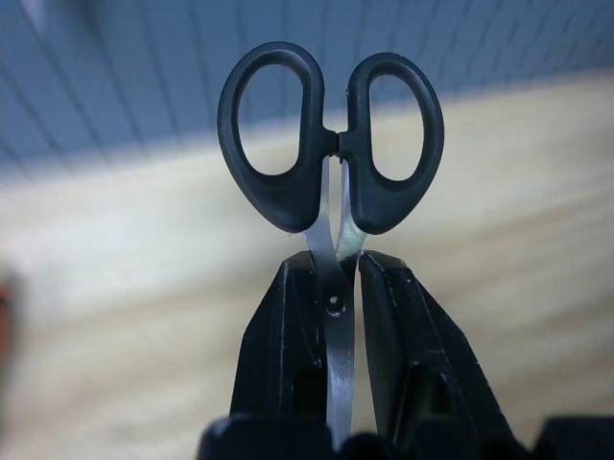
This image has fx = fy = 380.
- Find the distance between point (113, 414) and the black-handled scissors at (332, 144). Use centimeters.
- Approx. 16.6 cm.
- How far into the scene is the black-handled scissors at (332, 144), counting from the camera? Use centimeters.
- Approx. 9.2 cm.
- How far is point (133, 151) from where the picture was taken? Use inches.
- Approx. 9.9 in.
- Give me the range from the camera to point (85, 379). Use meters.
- Approx. 0.181 m.
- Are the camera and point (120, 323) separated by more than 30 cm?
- No.
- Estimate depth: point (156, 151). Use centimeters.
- Approx. 25.2 cm.
